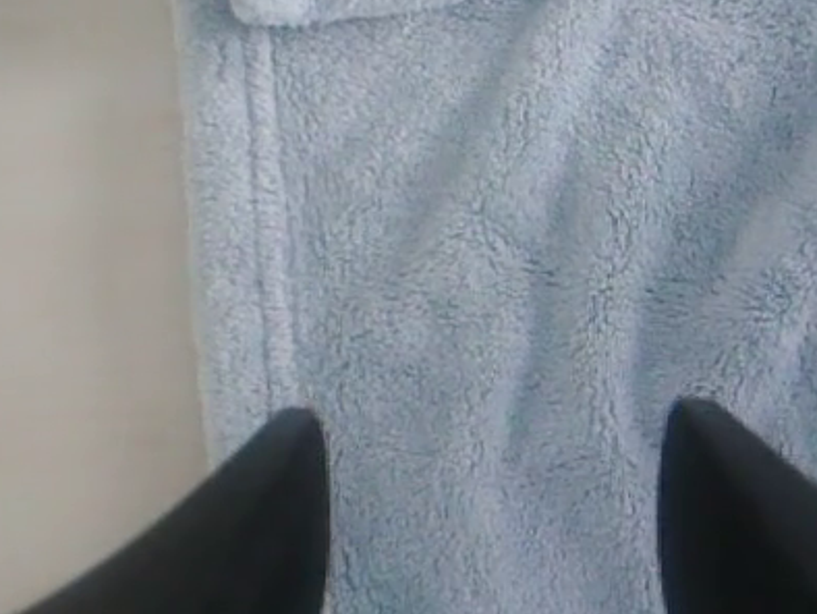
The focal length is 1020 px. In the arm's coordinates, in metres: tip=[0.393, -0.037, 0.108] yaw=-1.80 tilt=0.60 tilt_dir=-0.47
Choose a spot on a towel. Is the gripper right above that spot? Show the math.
Towel: pixel (668, 214)
Where the gripper would land: (422, 502)
Gap right in the picture ≈ 0.061 m
Gap up in the picture ≈ 0.070 m
Picture right, in the arm's axes = (cos(yaw), sin(yaw)) = (cos(-1.80), sin(-1.80)) = (-0.227, -0.974)
Picture up, in the arm's axes = (-sin(yaw), cos(yaw)) = (0.974, -0.227)
Move = gap right × picture right + gap up × picture up = 0.061 × (-0.227, -0.974) + 0.070 × (0.974, -0.227) = (0.054, -0.075) m
Target = tip + move = (0.393, -0.037) + (0.054, -0.075) = (0.447, -0.112) m
Length of the move = √(0.054² + (-0.075)²) = 0.092 m
Lined up (within 0.02 m)? 0.092 ≥ 0.02, so no
